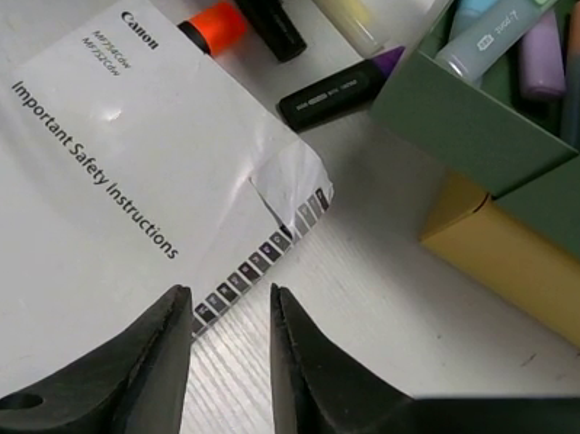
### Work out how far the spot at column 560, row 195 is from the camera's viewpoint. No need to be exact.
Approximately 27cm.

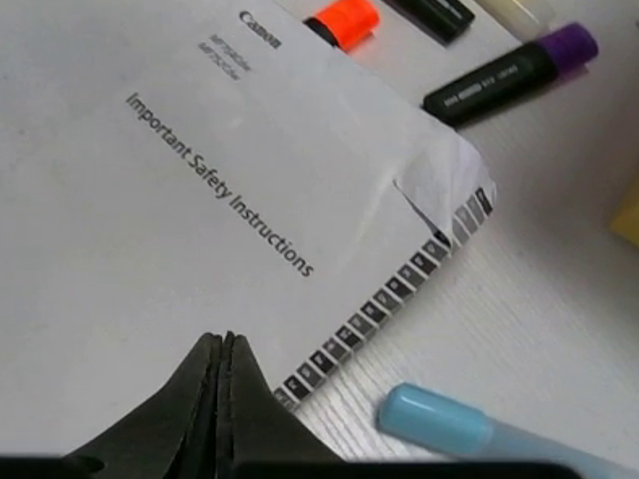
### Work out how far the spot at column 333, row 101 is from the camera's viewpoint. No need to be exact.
Approximately 32cm.

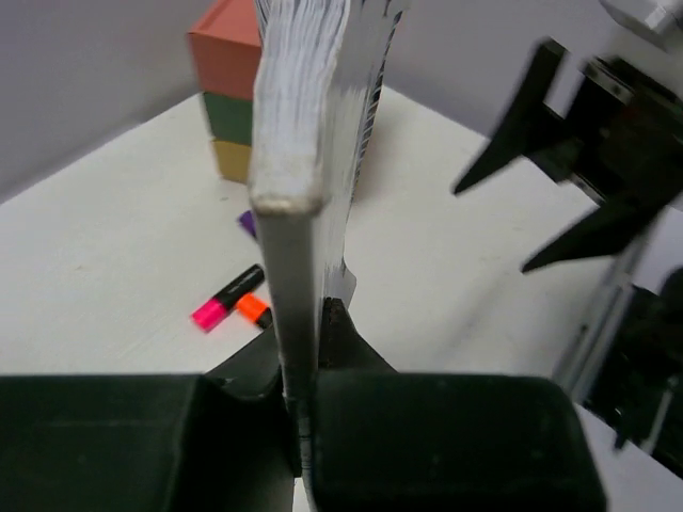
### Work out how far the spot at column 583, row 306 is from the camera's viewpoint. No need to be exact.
Approximately 54cm.

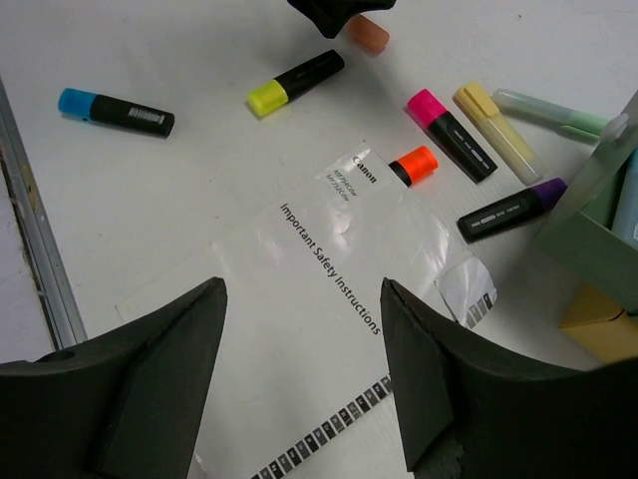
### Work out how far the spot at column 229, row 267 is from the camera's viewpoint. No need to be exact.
Approximately 33cm.

